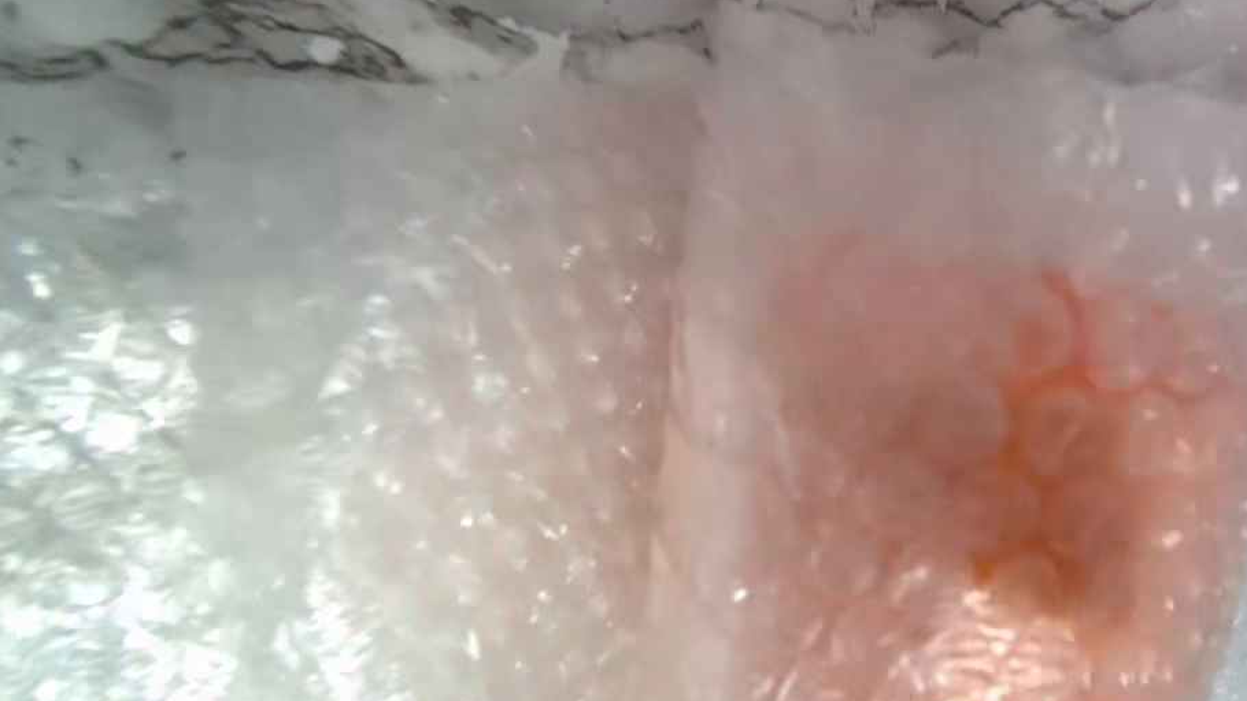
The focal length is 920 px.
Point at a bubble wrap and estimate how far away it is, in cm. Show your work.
Location: (437, 252)
Edges: (241, 579), (643, 579)
Size in pixels = 643 - 241 = 402 px
Actual size ≈ 7.5 cm
Depth = focal length * actual size / size in pixels = 920 * 7.5 / 402 = 17.2 cm
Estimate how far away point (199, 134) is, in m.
0.14
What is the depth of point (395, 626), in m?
0.17
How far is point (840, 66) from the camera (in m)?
0.19
